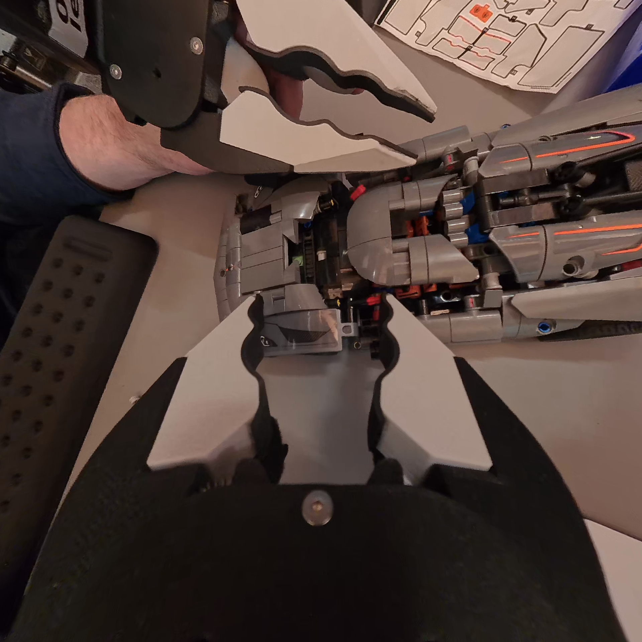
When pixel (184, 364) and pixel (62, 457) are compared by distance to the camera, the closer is pixel (184, 364).
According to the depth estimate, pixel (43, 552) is 5 centimetres from the camera.
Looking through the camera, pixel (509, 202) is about 13 centimetres away.
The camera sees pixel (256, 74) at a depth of 14 centimetres.
